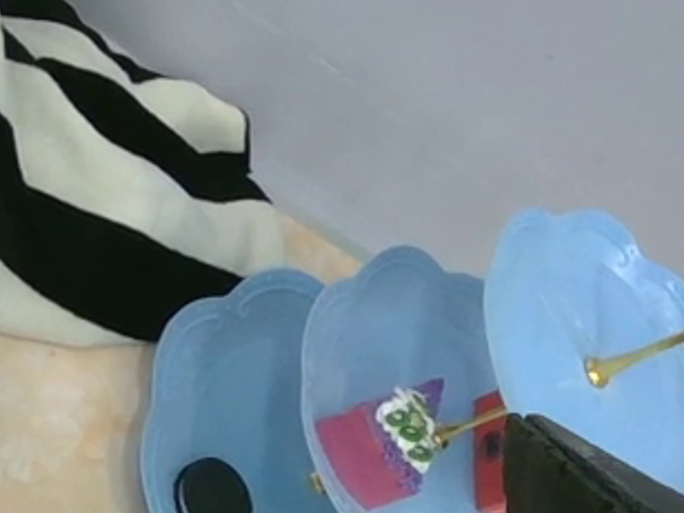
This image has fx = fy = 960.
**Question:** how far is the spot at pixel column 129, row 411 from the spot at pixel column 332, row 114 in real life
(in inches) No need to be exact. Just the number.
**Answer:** 10

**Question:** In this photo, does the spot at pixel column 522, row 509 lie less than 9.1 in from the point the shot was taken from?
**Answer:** Yes

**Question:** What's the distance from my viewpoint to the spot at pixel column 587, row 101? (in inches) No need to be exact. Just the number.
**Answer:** 25

